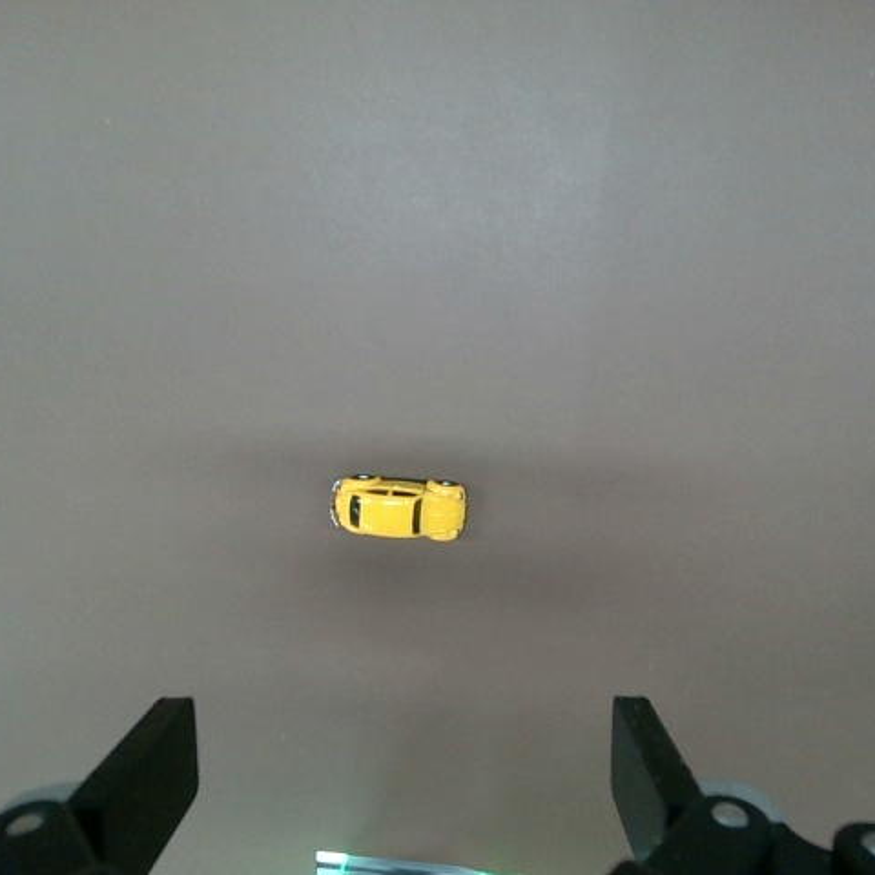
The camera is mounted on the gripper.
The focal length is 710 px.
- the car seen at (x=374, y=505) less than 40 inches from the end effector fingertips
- yes
